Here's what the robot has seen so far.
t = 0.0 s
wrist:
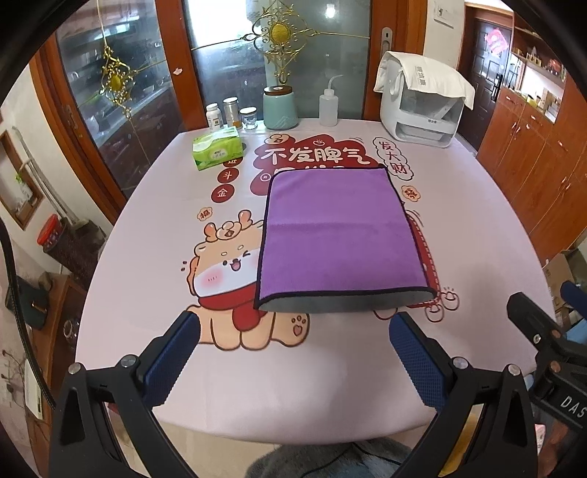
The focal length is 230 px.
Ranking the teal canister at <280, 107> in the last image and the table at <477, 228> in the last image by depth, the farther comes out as the teal canister.
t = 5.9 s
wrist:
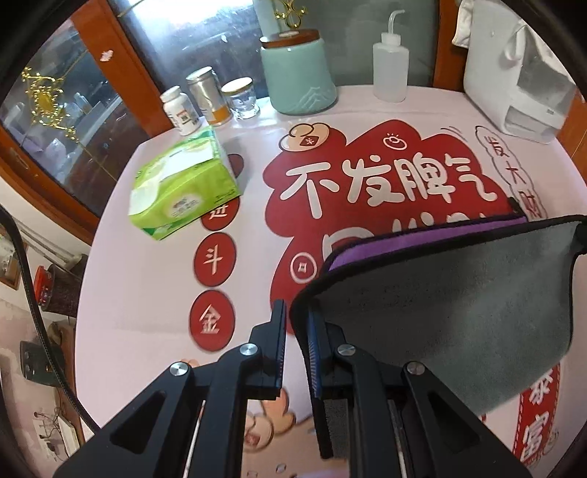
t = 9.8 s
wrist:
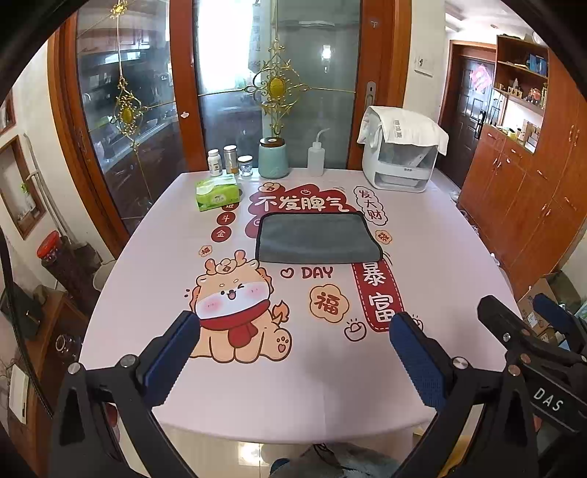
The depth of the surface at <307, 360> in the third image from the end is twenty-nine centimetres.
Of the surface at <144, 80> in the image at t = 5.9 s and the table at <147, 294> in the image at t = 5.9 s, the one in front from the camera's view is the table at <147, 294> in the image at t = 5.9 s.
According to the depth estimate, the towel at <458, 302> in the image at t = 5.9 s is thirteen centimetres from the camera.
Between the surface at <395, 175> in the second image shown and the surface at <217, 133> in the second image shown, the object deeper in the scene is the surface at <217, 133> in the second image shown.
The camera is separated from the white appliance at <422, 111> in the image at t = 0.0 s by fifty-one centimetres.
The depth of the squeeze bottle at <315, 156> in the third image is seventy-six centimetres.
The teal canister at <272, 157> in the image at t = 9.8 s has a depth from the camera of seventy-three centimetres.
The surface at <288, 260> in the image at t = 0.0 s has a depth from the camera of thirty-eight centimetres.
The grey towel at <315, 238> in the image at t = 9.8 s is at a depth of fifty-six centimetres.
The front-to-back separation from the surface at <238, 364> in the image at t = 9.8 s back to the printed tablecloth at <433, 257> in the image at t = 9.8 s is eighteen centimetres.
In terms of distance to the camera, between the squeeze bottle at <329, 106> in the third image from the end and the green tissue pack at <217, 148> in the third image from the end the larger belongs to the squeeze bottle.
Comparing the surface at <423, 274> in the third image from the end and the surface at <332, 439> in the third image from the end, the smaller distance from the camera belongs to the surface at <332, 439> in the third image from the end.
